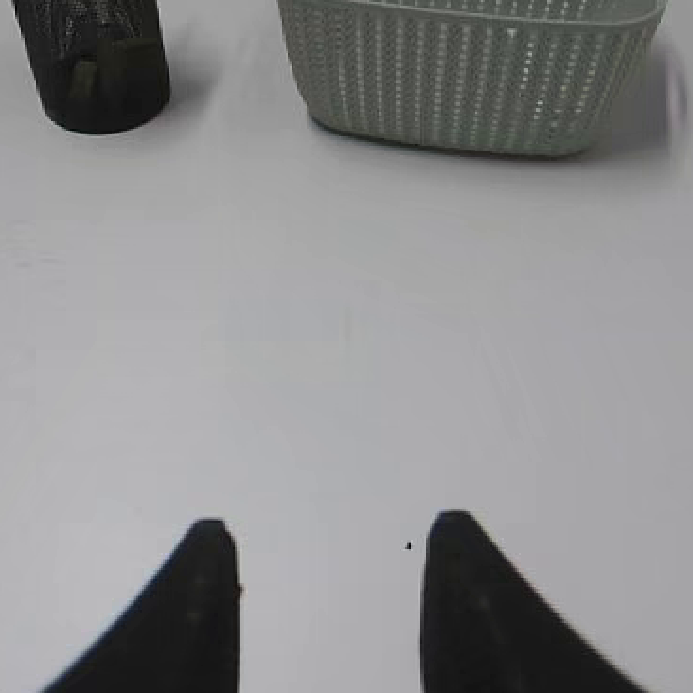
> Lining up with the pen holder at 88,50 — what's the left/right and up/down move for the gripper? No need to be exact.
0.12 metres to the left, 0.04 metres up.
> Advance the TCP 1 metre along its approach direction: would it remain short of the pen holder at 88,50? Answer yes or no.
No.
